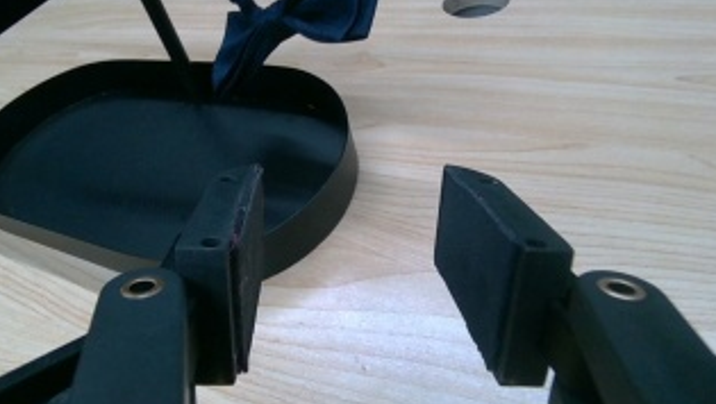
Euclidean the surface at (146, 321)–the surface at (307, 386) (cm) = 15.5
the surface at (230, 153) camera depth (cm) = 31.3
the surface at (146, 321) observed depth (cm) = 6.2
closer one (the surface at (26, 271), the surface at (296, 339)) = surface at (296, 339)
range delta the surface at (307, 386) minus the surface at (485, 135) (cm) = -8.1
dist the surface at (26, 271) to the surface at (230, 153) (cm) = 14.2
